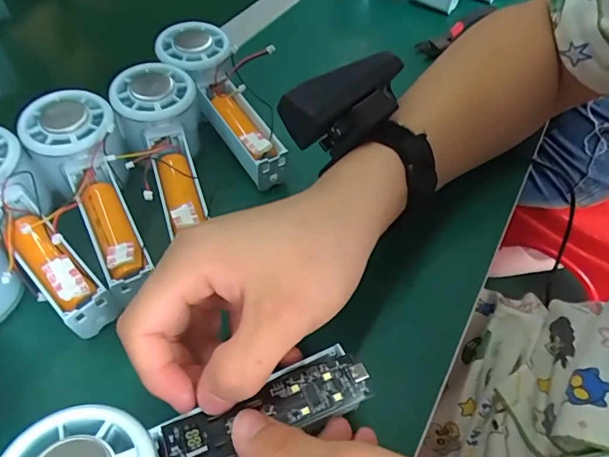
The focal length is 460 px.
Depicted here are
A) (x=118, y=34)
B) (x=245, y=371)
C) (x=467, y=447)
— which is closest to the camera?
(x=245, y=371)

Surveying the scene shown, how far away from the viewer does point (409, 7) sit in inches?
22.45

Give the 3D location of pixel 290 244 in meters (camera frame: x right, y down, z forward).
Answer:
(-0.006, 0.007, 0.200)

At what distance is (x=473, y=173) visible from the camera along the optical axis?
0.320 metres

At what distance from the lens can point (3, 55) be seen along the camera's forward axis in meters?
0.495

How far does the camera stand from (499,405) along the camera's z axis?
36.9 cm

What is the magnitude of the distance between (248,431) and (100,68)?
1102 millimetres

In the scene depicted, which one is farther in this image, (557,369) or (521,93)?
(557,369)

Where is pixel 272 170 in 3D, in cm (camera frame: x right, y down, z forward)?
(-2.3, -4.1, 32.7)

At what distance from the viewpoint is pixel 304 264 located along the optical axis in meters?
0.197

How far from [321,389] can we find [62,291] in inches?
5.84

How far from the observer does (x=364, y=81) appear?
9.67 inches

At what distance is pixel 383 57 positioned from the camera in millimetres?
259

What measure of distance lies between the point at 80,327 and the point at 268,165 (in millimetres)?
154

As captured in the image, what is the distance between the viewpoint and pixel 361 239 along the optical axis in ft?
0.709

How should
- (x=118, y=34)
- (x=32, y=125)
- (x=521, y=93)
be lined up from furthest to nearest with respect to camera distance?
(x=118, y=34)
(x=521, y=93)
(x=32, y=125)

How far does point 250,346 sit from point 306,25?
17.21 inches

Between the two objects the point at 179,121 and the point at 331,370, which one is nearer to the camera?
the point at 331,370

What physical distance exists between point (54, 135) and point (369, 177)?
198mm

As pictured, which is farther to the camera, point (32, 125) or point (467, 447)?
point (467, 447)

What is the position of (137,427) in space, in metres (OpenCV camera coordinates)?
(-0.066, 0.079, 0.183)

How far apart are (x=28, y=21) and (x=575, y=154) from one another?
100.9cm

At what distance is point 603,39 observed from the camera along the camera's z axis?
28.1cm
